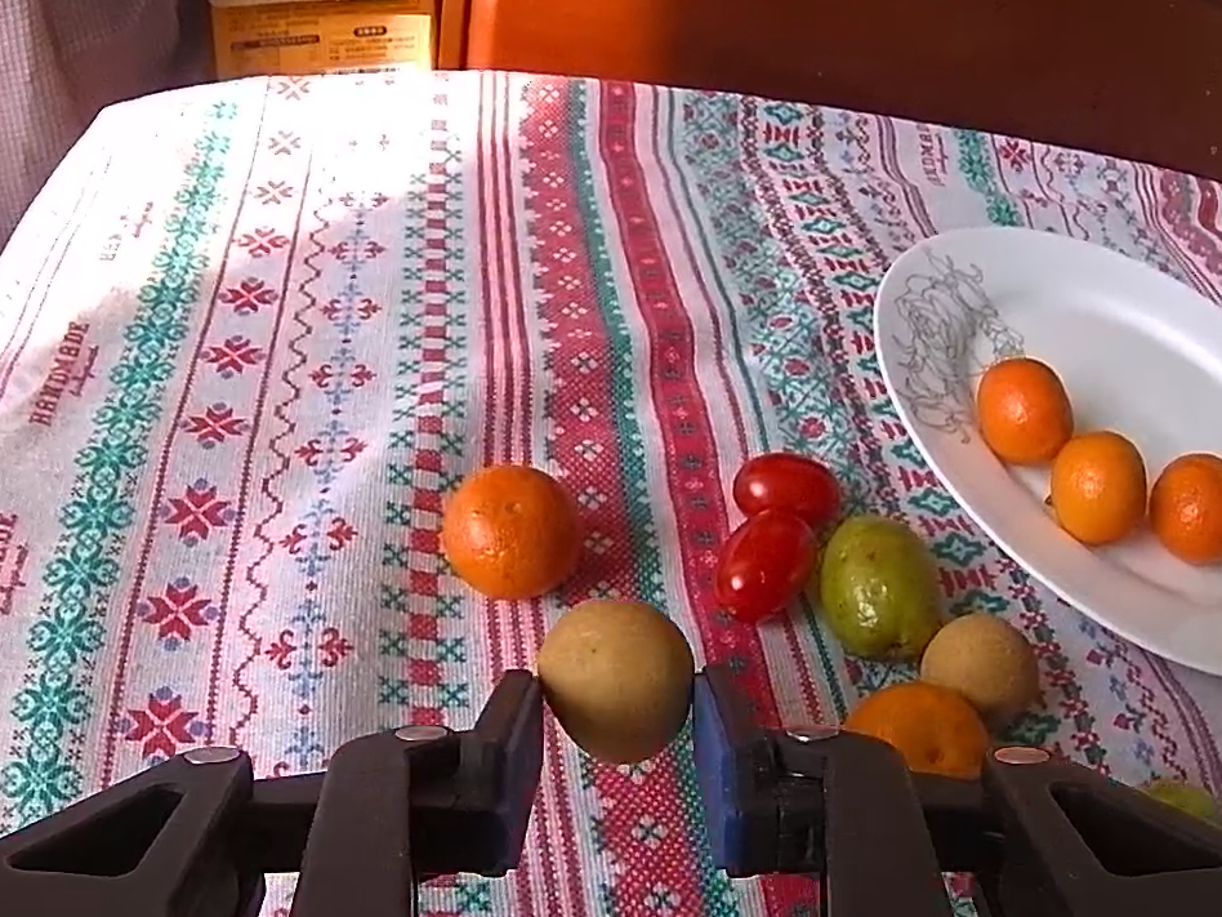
Query: Suppose the green fruit located at [875, 590] gets packed so it sits right over the brown round fruit located at [616, 677]. In the photo, does the green fruit located at [875, 590] move left or right?
Result: left
Query: If both were identical tools, which would look smaller to this wrist camera, the brown round fruit located at [616, 677] or the green fruit located at [875, 590]?
Result: the green fruit
Query: Suppose the robot spins its wrist half a turn around the camera's viewing axis. Would the brown round fruit located at [616, 677] then appear right or left of the green fruit located at [875, 590]?
Result: right
Query: If an ultrasonic sensor beside the lens pinged both, which echo would return last: the green fruit located at [875, 590] or the brown round fruit located at [616, 677]?
Result: the green fruit
